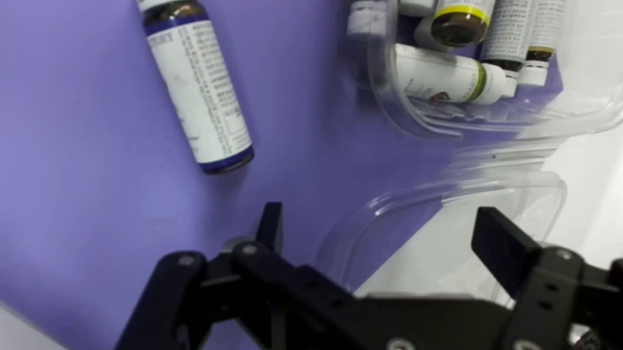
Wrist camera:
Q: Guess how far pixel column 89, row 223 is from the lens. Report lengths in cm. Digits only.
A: 15.0
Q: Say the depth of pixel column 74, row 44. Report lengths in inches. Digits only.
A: 5.3
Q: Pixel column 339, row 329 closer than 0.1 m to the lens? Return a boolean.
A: true
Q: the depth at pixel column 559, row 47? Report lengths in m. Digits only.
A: 0.257
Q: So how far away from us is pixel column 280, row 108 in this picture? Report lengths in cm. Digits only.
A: 17.5
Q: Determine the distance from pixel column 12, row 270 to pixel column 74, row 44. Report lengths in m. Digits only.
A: 0.092
